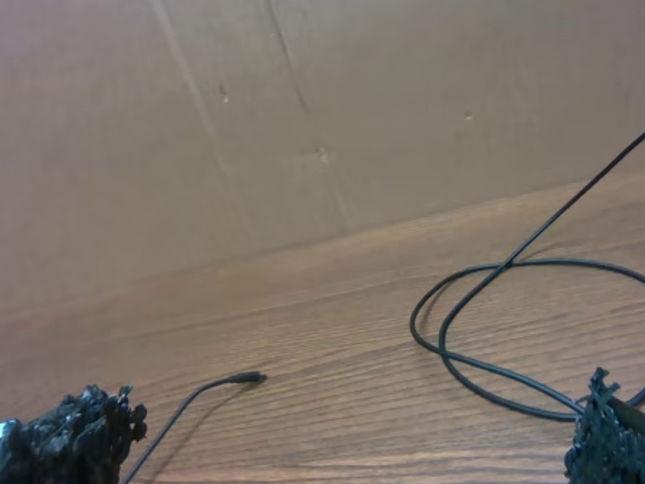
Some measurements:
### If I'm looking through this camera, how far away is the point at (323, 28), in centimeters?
55.2 cm

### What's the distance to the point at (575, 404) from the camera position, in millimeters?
283 mm

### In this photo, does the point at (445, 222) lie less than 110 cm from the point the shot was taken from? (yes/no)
Yes

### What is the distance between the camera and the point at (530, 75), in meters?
0.520 m

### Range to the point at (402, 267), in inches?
20.5 in

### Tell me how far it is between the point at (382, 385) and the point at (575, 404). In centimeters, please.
14.0 cm

